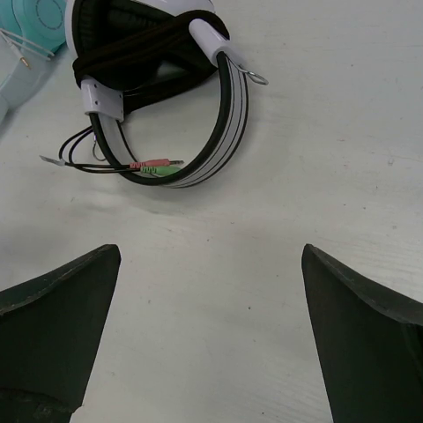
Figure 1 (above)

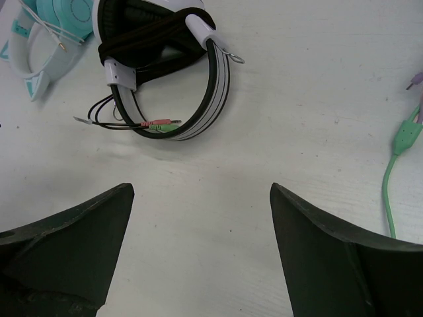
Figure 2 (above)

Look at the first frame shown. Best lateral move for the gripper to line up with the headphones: left.
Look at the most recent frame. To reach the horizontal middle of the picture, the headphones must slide right.
